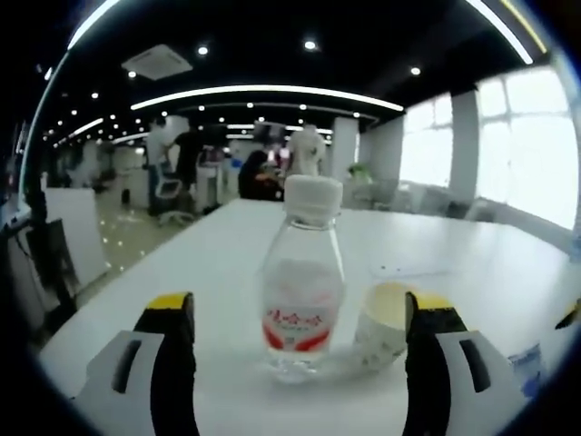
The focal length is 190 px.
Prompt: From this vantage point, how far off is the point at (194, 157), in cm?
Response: Around 260.2 cm.

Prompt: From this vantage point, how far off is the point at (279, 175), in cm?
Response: Around 290.1 cm.

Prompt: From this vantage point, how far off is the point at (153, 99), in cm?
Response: Around 299.1 cm.

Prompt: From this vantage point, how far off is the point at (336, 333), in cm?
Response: Around 19.4 cm.

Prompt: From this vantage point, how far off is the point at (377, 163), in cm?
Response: Around 514.6 cm.

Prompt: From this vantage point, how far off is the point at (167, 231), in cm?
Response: Around 231.4 cm.

